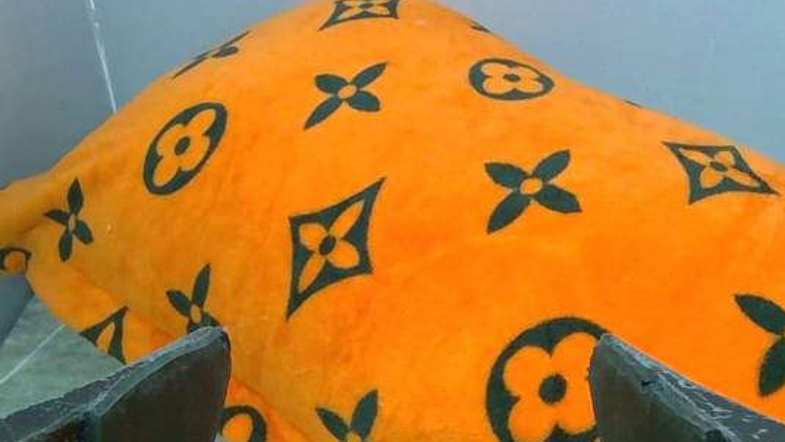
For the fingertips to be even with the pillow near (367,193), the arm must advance 15.8 cm.
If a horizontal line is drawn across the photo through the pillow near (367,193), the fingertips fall below it.
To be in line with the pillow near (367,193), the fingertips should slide 2.9 cm left.
